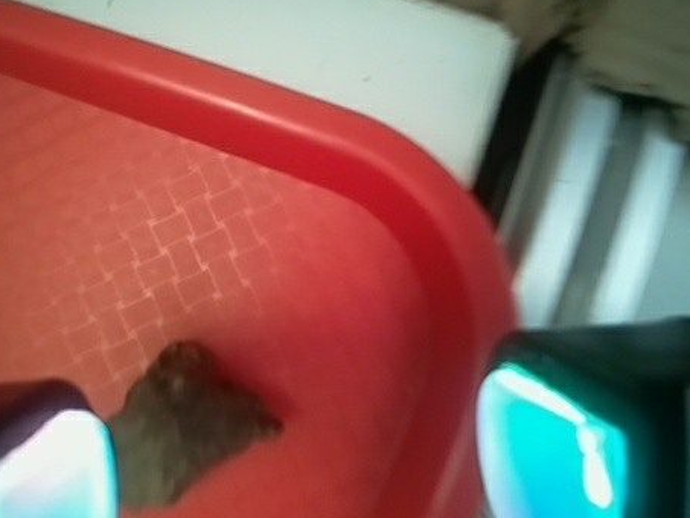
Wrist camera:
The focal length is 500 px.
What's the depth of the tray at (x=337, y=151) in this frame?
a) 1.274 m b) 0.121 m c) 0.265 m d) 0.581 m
b)
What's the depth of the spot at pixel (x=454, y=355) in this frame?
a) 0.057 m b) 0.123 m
b)
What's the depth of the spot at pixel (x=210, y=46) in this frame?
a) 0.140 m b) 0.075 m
a)
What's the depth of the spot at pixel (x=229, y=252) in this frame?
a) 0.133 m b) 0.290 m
a)
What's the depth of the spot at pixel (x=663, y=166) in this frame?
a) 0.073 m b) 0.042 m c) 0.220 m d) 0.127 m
d)
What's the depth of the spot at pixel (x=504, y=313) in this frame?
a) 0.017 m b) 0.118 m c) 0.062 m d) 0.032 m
b)
